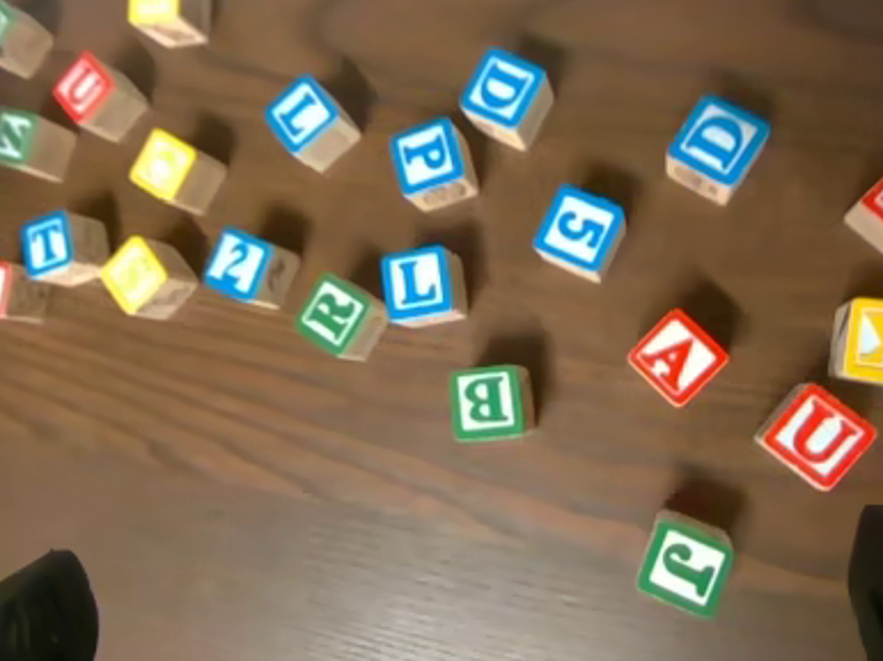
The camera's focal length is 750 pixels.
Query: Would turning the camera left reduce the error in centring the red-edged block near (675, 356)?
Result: No.
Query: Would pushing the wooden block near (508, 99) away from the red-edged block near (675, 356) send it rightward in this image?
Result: No.
